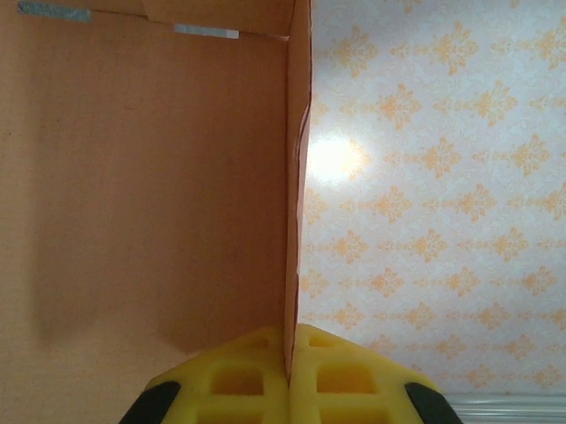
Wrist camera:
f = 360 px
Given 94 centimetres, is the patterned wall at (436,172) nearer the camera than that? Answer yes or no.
yes
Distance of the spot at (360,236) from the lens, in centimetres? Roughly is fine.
about 56 centimetres
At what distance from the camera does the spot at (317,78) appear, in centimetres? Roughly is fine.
about 46 centimetres
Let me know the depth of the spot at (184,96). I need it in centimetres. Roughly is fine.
about 11 centimetres
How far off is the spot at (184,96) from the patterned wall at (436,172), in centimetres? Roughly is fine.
about 46 centimetres
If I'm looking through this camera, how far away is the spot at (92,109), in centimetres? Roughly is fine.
about 11 centimetres
